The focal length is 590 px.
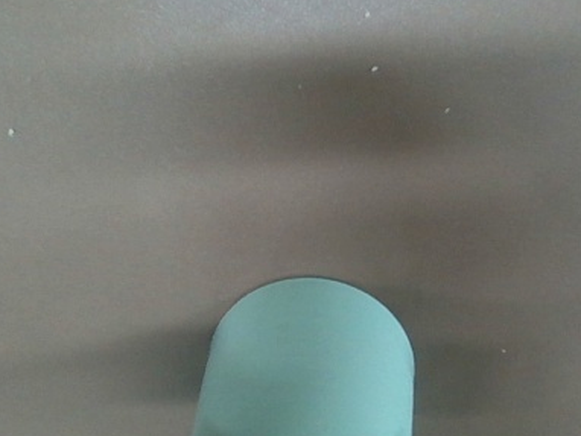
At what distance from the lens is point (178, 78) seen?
7.22 inches

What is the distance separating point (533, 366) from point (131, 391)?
0.488ft

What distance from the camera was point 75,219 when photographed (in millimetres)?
203

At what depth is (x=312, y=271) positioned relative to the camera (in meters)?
0.199

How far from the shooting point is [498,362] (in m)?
0.202

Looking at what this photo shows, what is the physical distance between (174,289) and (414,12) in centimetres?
11.9

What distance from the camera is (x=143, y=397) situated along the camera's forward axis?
224 millimetres

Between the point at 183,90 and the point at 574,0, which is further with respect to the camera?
the point at 183,90

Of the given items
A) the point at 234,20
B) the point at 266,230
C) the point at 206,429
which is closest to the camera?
the point at 206,429

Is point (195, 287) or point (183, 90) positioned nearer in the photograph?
point (183, 90)

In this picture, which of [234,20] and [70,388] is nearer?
[234,20]

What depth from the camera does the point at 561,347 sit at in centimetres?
19.7

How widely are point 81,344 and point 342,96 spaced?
13.0cm

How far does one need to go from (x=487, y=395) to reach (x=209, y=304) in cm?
10.6

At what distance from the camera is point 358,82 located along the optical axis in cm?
17.7

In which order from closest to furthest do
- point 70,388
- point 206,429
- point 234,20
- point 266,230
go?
point 206,429, point 234,20, point 266,230, point 70,388

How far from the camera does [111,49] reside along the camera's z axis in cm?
18.3

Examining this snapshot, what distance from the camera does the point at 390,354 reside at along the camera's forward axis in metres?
0.185

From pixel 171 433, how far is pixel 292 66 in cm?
14.6

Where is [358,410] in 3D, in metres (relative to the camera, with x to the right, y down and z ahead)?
(0.018, 0.051, 0.152)

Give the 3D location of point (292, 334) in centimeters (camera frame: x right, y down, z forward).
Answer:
(0.1, 3.6, 17.7)

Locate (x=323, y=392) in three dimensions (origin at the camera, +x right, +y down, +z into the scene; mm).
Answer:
(9, 46, 153)

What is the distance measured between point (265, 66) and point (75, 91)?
2.33 inches
